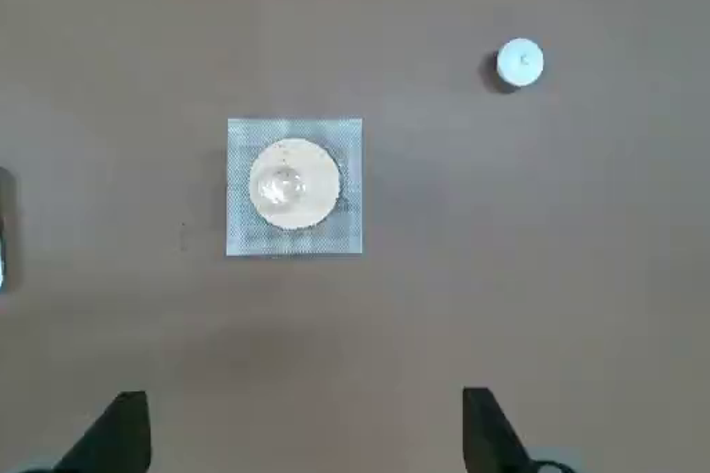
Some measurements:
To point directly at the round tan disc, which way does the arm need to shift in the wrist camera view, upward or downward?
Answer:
up
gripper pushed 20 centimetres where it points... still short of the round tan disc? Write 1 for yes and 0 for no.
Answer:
1
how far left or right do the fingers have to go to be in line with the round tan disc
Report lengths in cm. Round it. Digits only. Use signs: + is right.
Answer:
-4
